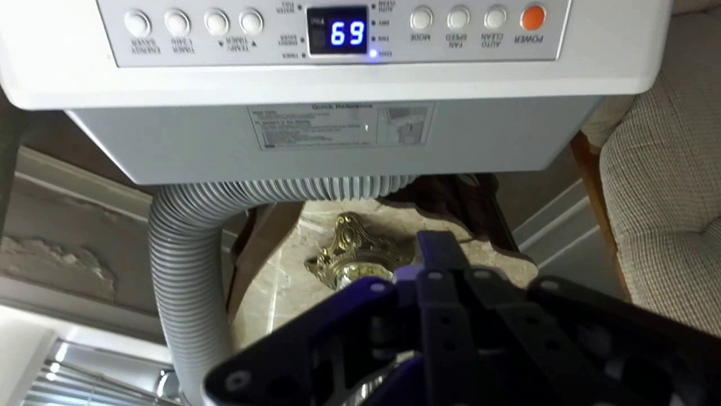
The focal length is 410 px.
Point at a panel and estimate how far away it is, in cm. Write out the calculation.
Location: (276, 44)
Opposite edges: (106, 33), (563, 33)
Apparent size = 563 - 106 = 457 px
Physical size ~ 30.9 cm
Depth = focal length * physical size / apparent size = 410 * 30.9 / 457 = 27.7 cm
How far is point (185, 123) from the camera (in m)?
0.338
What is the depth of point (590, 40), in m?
0.294
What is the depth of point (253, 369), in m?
0.088
